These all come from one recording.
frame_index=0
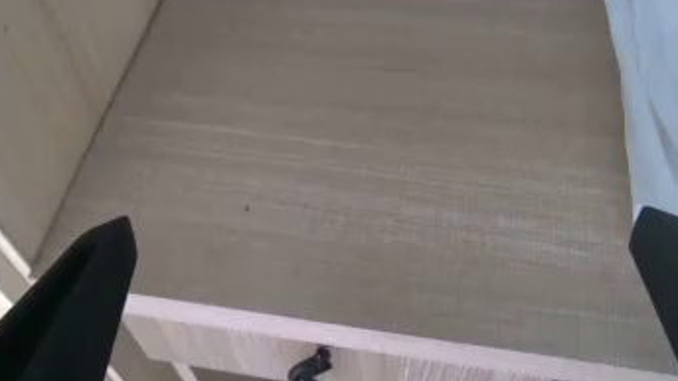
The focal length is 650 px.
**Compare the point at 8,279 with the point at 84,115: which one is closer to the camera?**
the point at 8,279

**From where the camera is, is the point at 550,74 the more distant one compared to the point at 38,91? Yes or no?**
yes

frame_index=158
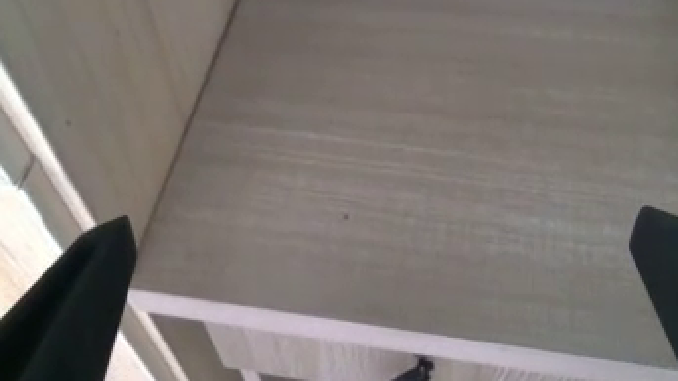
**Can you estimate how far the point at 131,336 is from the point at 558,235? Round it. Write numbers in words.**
twenty-eight centimetres

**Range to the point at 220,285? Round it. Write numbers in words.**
thirty-seven centimetres

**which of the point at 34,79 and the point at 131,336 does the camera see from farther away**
the point at 131,336

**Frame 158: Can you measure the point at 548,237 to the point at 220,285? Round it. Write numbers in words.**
twenty centimetres

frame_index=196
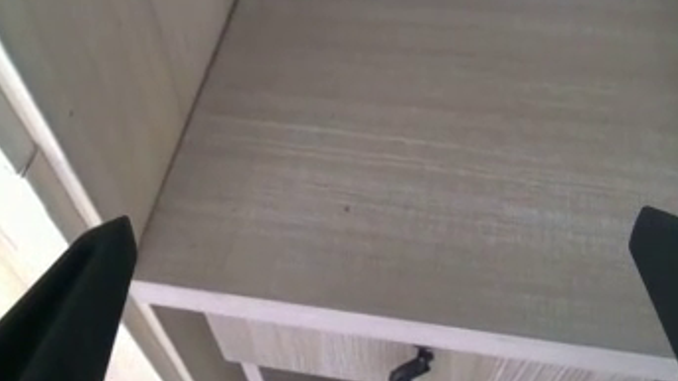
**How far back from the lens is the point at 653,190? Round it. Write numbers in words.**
forty-one centimetres

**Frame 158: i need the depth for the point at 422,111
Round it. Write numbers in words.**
forty-five centimetres

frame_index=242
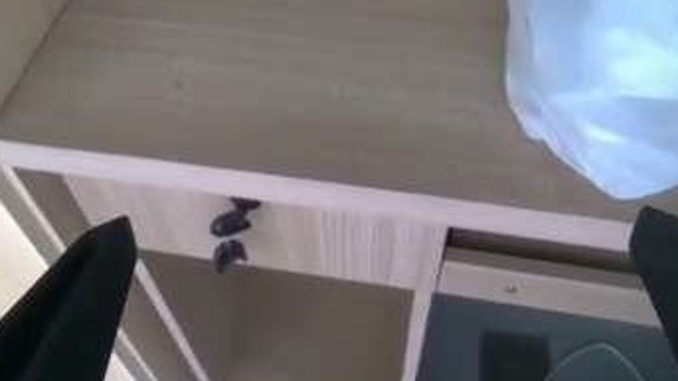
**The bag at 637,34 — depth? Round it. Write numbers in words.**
thirty-four centimetres

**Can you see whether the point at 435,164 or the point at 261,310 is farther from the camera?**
the point at 261,310

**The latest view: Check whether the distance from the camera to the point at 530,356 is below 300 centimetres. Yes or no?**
yes

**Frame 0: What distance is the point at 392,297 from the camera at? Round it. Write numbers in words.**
thirty-seven centimetres

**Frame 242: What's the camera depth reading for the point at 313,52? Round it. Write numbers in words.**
fifty centimetres

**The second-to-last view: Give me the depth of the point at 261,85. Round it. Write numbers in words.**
forty-seven centimetres

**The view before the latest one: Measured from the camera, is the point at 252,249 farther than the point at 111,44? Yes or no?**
yes

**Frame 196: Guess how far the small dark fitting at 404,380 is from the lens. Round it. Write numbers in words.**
forty centimetres

